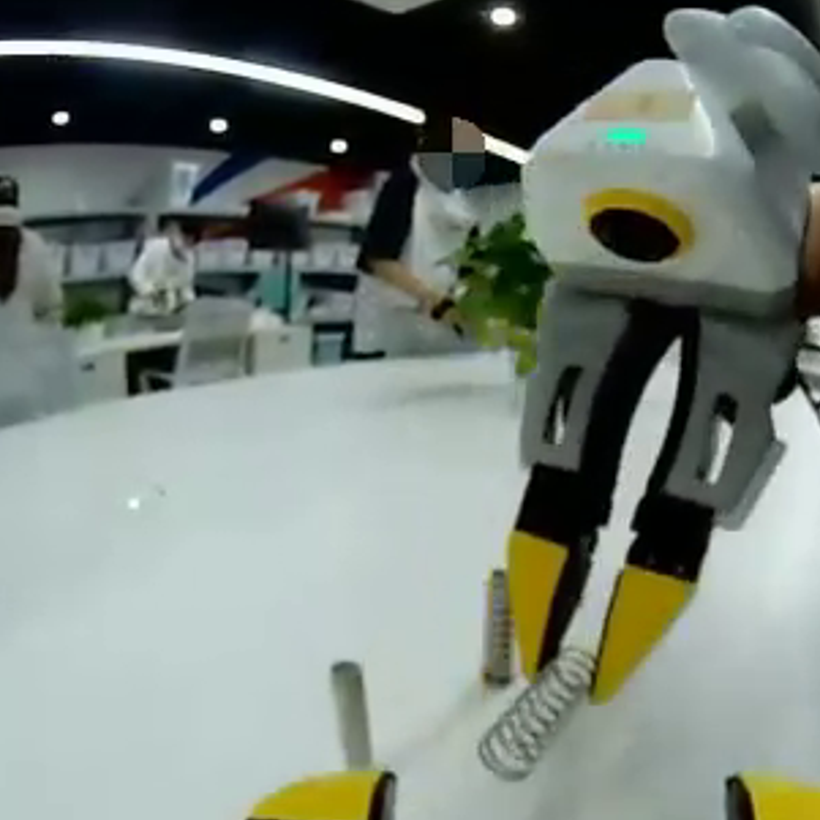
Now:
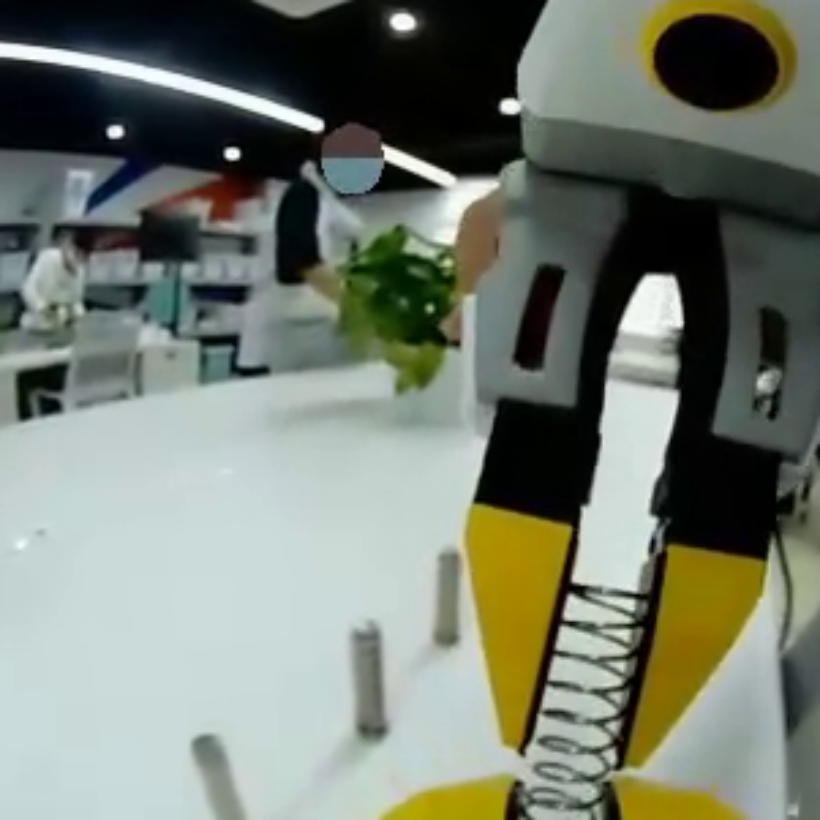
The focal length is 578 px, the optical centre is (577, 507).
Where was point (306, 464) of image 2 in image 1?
[427, 441]
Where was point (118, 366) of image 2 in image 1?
[230, 348]
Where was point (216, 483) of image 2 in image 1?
[338, 455]
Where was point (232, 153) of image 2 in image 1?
[339, 146]
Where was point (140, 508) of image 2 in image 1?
[262, 475]
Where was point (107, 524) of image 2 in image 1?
[228, 488]
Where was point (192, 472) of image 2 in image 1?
[313, 444]
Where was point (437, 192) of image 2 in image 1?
hidden
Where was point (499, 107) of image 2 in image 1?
hidden
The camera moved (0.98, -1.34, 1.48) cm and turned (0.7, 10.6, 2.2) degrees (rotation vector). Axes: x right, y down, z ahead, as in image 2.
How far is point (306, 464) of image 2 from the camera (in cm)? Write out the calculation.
In image 1: (427, 441)
Lens distortion: too large to triangulate
Depth ≈ 64.5 cm
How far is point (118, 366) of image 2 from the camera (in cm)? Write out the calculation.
In image 1: (230, 348)
Lens distortion: too large to triangulate
Depth ≈ 199.9 cm
